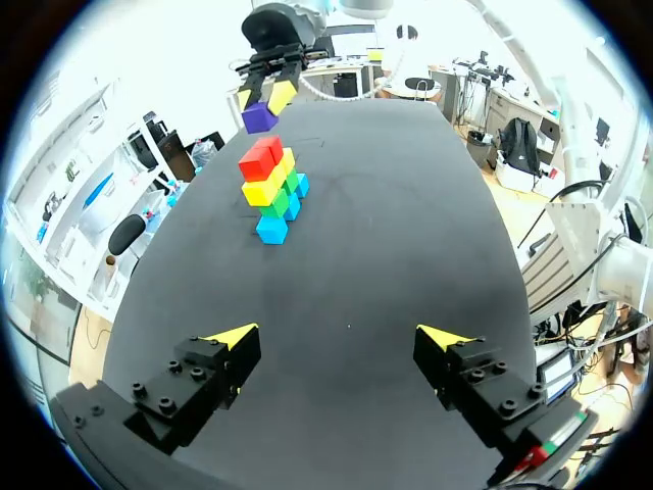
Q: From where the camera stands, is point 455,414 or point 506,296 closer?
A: Point 455,414 is nearer.
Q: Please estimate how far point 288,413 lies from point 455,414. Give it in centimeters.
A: About 16.9 cm, straight-line.
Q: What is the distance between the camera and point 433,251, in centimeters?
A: It's about 25.7 cm away.
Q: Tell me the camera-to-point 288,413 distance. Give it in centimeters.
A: It's 16.6 cm away.
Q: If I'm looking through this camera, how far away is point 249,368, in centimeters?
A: It's 8.7 cm away.
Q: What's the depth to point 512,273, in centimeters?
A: It's 22.0 cm away.
